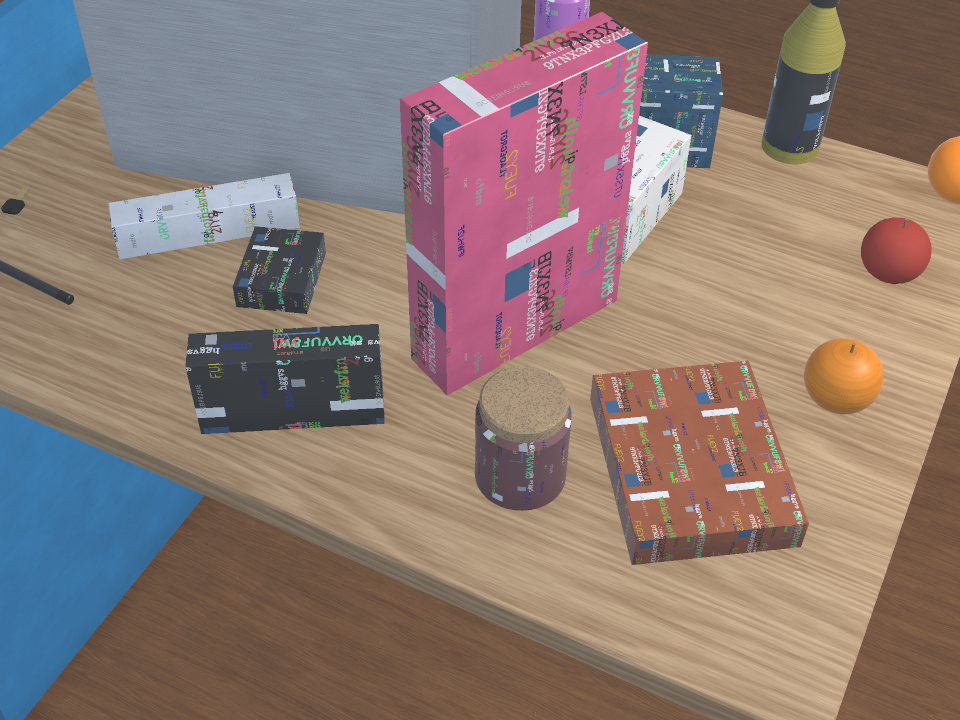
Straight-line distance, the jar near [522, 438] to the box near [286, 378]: 217mm.
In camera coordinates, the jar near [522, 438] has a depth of 1011mm.
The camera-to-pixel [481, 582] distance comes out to 1034mm.
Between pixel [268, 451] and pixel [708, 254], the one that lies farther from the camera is pixel [708, 254].
